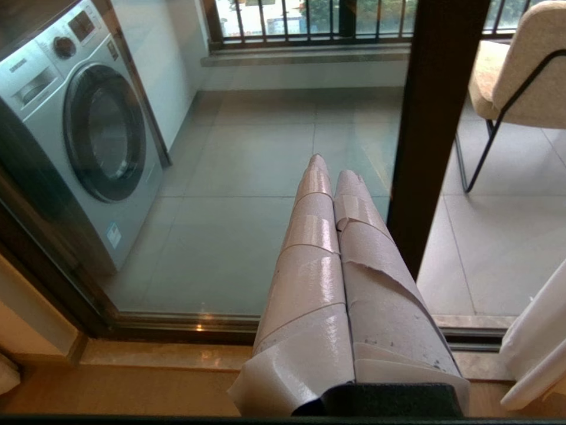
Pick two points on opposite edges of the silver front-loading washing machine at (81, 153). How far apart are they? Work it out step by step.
Real size ≈ 48.4 cm
Opposite edges: (18, 42), (133, 242)
Size in the image = √((133 − 18)² + (242 − 42)²) = 231 px
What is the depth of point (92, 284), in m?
1.084
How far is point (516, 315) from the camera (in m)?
1.304
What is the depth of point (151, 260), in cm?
100.9
